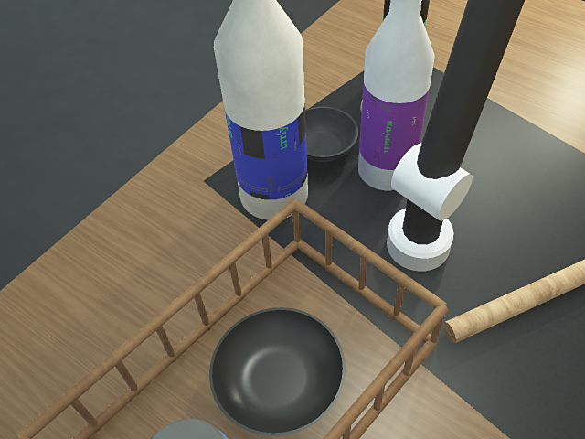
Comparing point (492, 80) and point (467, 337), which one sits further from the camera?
point (467, 337)

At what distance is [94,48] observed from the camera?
2086mm

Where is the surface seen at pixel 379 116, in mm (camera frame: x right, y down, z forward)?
(100, -118, 690)

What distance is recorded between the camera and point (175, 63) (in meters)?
2.024

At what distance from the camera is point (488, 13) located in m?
0.486

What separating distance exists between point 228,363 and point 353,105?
1.417 ft

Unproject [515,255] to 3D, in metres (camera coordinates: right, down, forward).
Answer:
(0.268, 0.043, 0.715)

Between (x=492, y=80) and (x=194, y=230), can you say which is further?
(x=194, y=230)

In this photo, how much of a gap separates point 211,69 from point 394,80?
1449mm

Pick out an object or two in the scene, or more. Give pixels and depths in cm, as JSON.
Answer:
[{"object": "hammer", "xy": [571, 278], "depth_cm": 66.4}, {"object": "bowl", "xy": [329, 133], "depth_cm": 84.7}]

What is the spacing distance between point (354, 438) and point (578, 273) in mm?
314

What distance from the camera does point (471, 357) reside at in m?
0.640

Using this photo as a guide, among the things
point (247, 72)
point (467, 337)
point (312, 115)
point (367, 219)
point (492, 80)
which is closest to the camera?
point (492, 80)

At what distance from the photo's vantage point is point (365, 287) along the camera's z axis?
0.684 meters

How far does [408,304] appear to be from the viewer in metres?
0.682

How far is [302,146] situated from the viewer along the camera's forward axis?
69.4cm

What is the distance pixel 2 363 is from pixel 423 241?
18.65 inches

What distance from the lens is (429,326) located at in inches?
22.40
